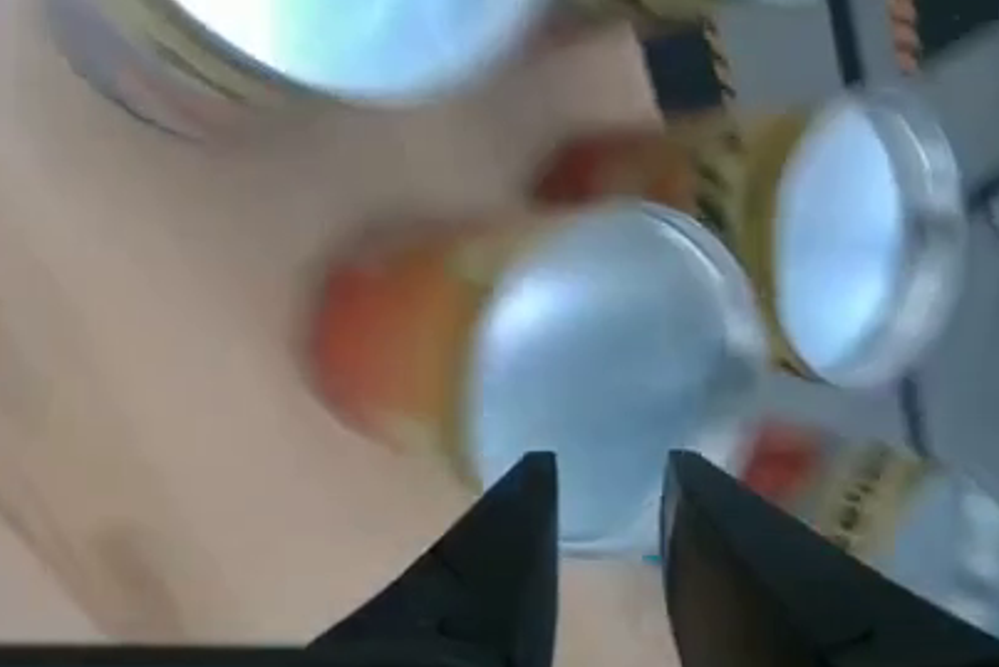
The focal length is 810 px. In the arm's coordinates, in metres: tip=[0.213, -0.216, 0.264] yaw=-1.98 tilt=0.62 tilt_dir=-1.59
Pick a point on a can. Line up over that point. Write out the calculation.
Can: pixel (554, 333)
Spot straight below the gripper: (434, 417)
Offset right in the picture ≈ 0.015 m
Offset up in the picture ≈ 0.018 m
Picture right, in the arm's axes = (cos(yaw), sin(yaw)) = (cos(-1.98), sin(-1.98)) = (-0.398, -0.917)
Picture up, in the arm's axes = (-sin(yaw), cos(yaw)) = (0.917, -0.398)
Move = offset right × picture right + offset up × picture up = 0.015 × (-0.398, -0.917) + 0.018 × (0.917, -0.398) = (0.011, -0.021) m
Goal = tip + move = (0.213, -0.216) + (0.011, -0.021) = (0.224, -0.237) m
Length of the move = √(0.011² + (-0.021)²) = 0.024 m
Already lined up (within 0.02 m)? 0.024 ≥ 0.02, so no
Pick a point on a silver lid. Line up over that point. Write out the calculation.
Silver lid: pixel (618, 368)
Spot straight below the gripper: (434, 417)
Offset right in the picture ≈ 0.028 m
Offset up in the picture ≈ 0.010 m
Picture right, in the arm's axes = (cos(yaw), sin(yaw)) = (cos(-1.98), sin(-1.98)) = (-0.398, -0.917)
Picture up, in the arm's axes = (-sin(yaw), cos(yaw)) = (0.917, -0.398)
Move = offset right × picture right + offset up × picture up = 0.028 × (-0.398, -0.917) + 0.010 × (0.917, -0.398) = (-0.002, -0.030) m
Goal = tip + move = (0.213, -0.216) + (-0.002, -0.030) = (0.211, -0.246) m
Length of the move = √((-0.002)² + (-0.030)²) = 0.030 m
Already lined up (within 0.02 m)? 0.030 ≥ 0.02, so no
